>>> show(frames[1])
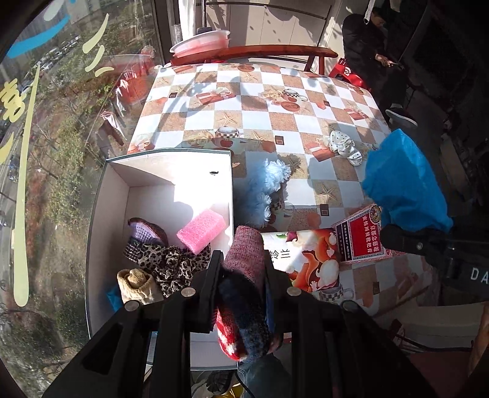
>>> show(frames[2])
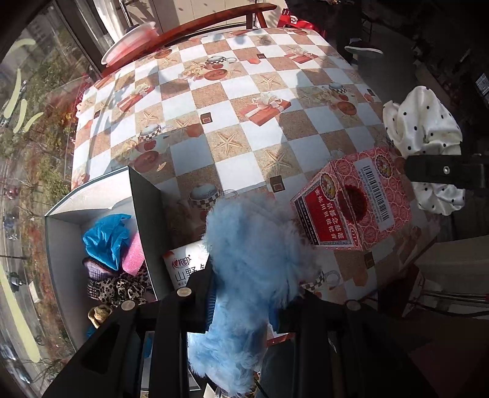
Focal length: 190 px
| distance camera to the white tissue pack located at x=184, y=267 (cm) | 20.1 |
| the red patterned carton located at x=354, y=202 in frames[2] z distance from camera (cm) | 12.8 |
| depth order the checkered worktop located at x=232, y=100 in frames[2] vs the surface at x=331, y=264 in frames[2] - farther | checkered worktop located at x=232, y=100 in frames[2] |
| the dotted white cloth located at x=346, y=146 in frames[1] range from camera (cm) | 34.2 |
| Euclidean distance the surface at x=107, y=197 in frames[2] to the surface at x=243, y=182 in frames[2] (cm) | 22.1 |
